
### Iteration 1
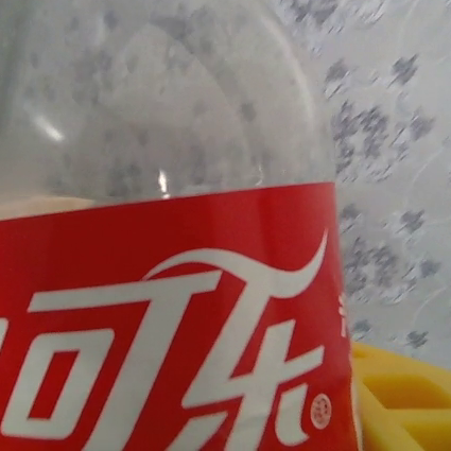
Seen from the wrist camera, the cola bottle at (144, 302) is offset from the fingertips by 0.4 centimetres to the left.

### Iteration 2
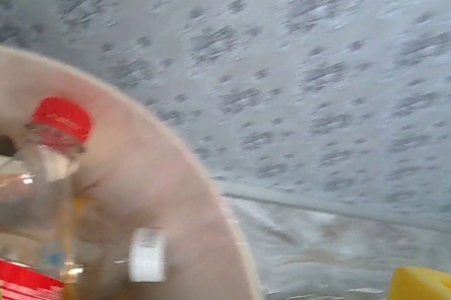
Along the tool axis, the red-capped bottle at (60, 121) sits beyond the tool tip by 11.5 centimetres.
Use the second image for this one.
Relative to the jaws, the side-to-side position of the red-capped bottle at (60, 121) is 6.6 centimetres to the left.
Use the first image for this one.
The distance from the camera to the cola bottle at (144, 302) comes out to 5.0 centimetres.
